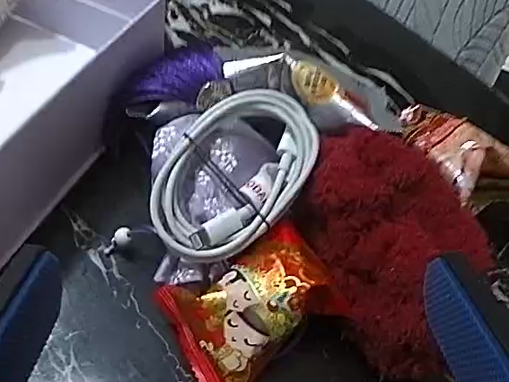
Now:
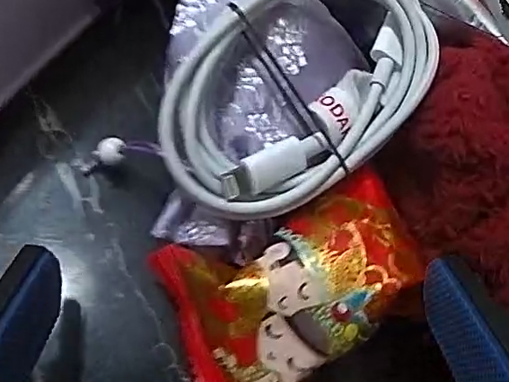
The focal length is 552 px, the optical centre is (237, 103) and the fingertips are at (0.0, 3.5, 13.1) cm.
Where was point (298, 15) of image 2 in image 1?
[229, 135]
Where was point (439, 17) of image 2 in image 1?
[325, 120]
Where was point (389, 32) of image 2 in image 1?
[287, 136]
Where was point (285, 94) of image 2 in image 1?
[226, 185]
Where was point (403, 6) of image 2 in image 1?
[293, 119]
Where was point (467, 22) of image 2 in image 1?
[345, 120]
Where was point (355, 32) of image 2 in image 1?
[273, 139]
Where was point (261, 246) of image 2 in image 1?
[221, 276]
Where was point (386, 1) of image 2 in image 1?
[282, 117]
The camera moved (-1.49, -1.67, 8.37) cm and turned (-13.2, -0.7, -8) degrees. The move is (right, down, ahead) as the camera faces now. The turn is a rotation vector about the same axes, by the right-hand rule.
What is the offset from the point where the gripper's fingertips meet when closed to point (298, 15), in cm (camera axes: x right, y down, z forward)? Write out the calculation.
Same point in image 1: (229, 135)
Lens distortion: small
Corrected for the turn = (229, 135) rotated by (13.2, 0.7, 8) degrees = (240, 6)
Parallax in x = 240 - 298 = -58 px
Pixels from centre = 240 - 237 = 3 px
Depth = (focal length · move right - pixels from centre · move ahead) / parallax = (552 · (-1.49) - 3 · 8.37) / (-58) = (-822.48 - 25.11) / (-58) = -847.59 / (-58) = 14.6 cm
Right of the camera = (x - centre x) · depth / focal length = (298 - 237) · 14.6 / 552 = 1.6 cm
Down from the camera = (y - centre y) · depth / focal length = (15 - 103) · 14.6 / 552 = -2.3 cm
From the fingertips = (right, down, depth) - fingertips = (1.6, -2.3, 14.6) - (0.0, 3.5, 13.1) = (1.6, -5.8, 1.5) cm
Between the fingers? no
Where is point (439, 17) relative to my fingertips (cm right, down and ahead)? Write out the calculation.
Same point in image 1: (325, 120)
Lens distortion: too large to triangulate
Depth ≈ 15.6 cm
Right of the camera ≈ 6.1 cm
Down from the camera ≈ -2.6 cm
From the fingertips = (right, down, depth) - fingertips = (6.1, -2.6, 15.6) - (0.0, 3.5, 13.1) = (6.1, -6.1, 2.5) cm
Between the fingers? no
